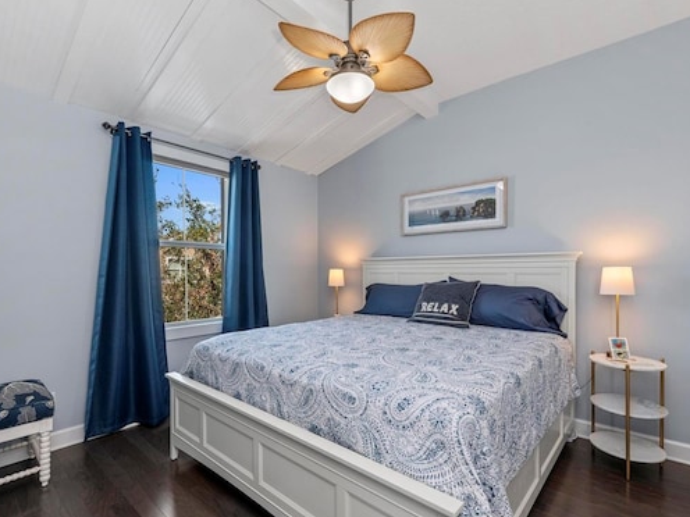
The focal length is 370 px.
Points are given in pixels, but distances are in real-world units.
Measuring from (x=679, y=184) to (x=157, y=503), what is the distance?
3704 mm

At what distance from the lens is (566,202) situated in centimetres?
293

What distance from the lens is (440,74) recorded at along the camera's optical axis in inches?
125

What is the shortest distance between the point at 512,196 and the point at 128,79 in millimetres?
3100

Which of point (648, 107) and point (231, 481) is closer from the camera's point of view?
point (231, 481)

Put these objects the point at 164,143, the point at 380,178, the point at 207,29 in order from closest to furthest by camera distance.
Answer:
the point at 207,29
the point at 164,143
the point at 380,178

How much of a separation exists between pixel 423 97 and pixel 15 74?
3030mm

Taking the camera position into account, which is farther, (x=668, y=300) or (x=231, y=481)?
(x=668, y=300)

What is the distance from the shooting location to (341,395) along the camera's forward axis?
1538 millimetres

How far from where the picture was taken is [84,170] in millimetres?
2747

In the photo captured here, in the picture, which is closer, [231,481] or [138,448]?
[231,481]

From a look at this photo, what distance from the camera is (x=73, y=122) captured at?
2.70 m

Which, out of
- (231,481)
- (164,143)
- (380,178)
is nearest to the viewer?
(231,481)

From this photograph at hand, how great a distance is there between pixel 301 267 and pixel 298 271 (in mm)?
68

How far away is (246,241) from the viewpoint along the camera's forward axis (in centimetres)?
373

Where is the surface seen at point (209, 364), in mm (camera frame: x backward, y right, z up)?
(-2229, -826, -649)

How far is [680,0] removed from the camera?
2.37 m

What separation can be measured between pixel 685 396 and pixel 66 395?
4.23m

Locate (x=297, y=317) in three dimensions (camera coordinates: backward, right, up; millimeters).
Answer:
(-4444, -581, -716)

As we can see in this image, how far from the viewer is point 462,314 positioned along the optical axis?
2.82 meters

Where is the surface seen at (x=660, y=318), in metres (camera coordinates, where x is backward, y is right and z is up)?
(-2.54, 2.12, -0.41)

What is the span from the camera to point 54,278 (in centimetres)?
259

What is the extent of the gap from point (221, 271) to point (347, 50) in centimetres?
251
